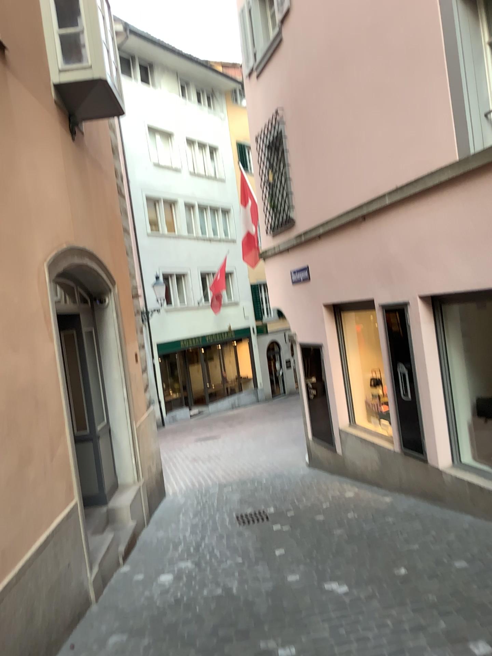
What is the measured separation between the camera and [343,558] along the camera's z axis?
4.48 metres

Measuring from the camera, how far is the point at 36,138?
4.24 metres

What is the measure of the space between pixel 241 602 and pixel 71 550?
1.28 meters

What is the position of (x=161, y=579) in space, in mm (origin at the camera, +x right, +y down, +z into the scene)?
(-707, 2092, 4516)

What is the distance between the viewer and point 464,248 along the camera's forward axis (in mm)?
4633

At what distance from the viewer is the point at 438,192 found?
4.80 m

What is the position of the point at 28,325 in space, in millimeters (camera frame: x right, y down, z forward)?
(-1466, -4, 3660)

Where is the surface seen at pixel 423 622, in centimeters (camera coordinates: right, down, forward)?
(104, 176, 324)

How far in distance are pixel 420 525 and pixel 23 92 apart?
4.85 m

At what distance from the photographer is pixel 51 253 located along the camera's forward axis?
4.43 meters

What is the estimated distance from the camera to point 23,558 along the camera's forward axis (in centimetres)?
305

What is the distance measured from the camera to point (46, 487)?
143 inches

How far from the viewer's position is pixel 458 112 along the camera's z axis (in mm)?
4512

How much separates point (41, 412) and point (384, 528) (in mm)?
3204

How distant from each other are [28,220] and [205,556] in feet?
10.7

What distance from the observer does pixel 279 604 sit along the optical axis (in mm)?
3816
